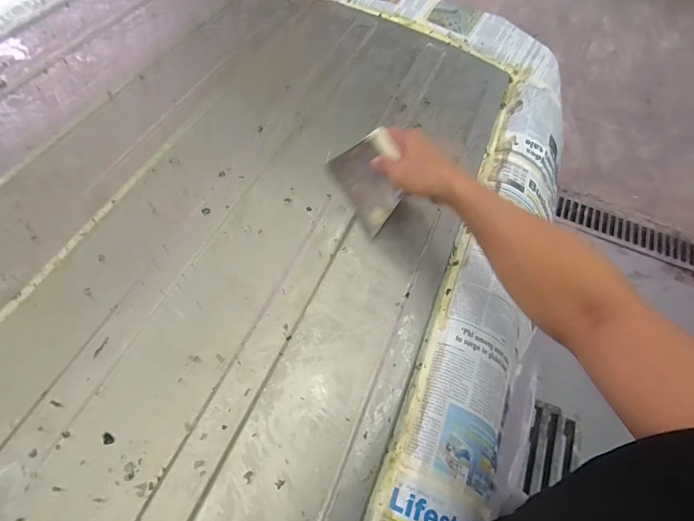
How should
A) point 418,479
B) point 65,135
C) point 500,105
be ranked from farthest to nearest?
point 500,105, point 65,135, point 418,479

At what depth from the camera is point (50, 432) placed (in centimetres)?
36.8

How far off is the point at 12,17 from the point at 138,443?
2.973ft

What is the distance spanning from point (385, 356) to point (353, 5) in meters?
0.775

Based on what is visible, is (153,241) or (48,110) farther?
(48,110)

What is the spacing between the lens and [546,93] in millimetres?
719

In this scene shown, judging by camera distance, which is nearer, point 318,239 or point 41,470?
point 41,470

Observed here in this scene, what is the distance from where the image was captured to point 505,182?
23.44 inches

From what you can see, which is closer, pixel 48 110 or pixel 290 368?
pixel 290 368

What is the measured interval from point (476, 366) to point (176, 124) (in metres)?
0.567

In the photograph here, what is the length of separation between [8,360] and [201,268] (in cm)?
21.7

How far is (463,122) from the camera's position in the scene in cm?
66.6

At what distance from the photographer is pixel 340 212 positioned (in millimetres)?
524

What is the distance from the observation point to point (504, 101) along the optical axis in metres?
0.713

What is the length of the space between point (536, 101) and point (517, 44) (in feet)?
0.618

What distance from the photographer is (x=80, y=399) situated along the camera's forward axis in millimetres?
383

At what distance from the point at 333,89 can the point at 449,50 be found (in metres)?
0.285

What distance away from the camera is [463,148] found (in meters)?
0.622

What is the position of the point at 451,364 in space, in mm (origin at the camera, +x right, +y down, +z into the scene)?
(126, 125, 445)

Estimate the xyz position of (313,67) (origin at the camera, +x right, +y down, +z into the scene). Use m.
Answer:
(-0.061, -0.348, 0.670)

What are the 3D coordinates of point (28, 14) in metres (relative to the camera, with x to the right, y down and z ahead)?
(-0.658, -0.509, 0.766)

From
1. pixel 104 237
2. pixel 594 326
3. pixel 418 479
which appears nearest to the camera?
pixel 594 326

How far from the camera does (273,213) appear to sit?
51.8 centimetres
